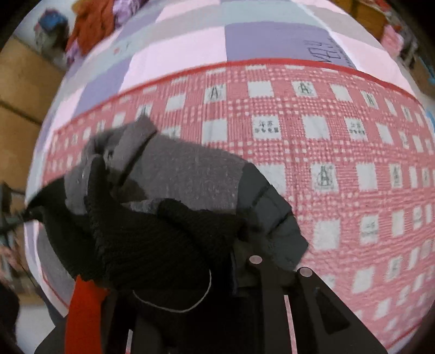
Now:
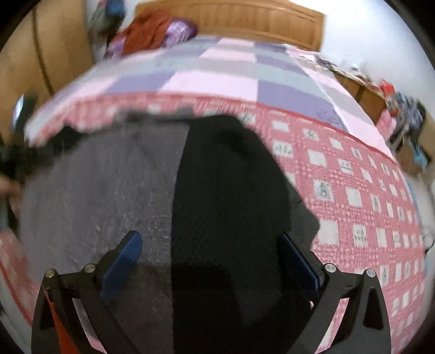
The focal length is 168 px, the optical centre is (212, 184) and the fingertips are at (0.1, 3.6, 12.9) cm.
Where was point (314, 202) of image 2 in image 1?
[312, 198]
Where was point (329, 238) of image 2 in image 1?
[327, 242]
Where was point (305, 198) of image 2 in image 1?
[299, 197]
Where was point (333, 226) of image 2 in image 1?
[334, 227]
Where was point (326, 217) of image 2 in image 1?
[325, 216]
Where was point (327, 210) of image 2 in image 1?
[328, 205]
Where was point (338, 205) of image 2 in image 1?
[343, 195]
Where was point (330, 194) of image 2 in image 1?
[334, 181]
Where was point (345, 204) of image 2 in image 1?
[353, 191]
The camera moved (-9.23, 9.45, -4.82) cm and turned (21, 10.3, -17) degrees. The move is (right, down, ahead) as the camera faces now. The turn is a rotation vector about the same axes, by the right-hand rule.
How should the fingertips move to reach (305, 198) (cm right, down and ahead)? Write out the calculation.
In image 1: (299, 197)
Lens distortion: large, but it mostly cancels out here
With the camera's turn undone = (299, 197) rotated by (-21, -10.3, 17) degrees = (255, 283)
Parallax in y = 283 - 198 = 85 px
Pixels from centre = 283 - 184 = 99 px
Depth = (focal length * move down - pixels from centre * move ahead) / parallax = (168 * 9.45 - 99 * (-4.82)) / 85 = (1587.6 - (-477.18)) / 85 = 2064.78 / 85 = 24.3 cm
Right of the camera ~ 15.2 cm
Down from the camera ~ 2.3 cm
From the fingertips = (right, down, depth) - fingertips = (15.2, 2.3, 24.3) - (0.1, 3.6, 12.9) = (15.1, -1.3, 11.4) cm
Between the fingers? no
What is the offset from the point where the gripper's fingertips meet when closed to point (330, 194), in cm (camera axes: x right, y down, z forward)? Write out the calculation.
In image 1: (334, 181)
Lens distortion: large, but it mostly cancels out here
With the camera's turn undone = (334, 181) rotated by (-21, -10.3, 17) degrees = (289, 274)
Parallax in y = 274 - 194 = 80 px
Pixels from centre = 274 - 184 = 90 px
Depth = (focal length * move down - pixels from centre * move ahead) / parallax = (168 * 9.45 - 90 * (-4.82)) / 80 = (1587.6 - (-433.8)) / 80 = 2021.4 / 80 = 25.3 cm
Right of the camera ~ 21.8 cm
Down from the camera ~ 1.8 cm
From the fingertips = (right, down, depth) - fingertips = (21.8, 1.8, 25.3) - (0.1, 3.6, 12.9) = (21.7, -1.8, 12.4) cm
Between the fingers? no
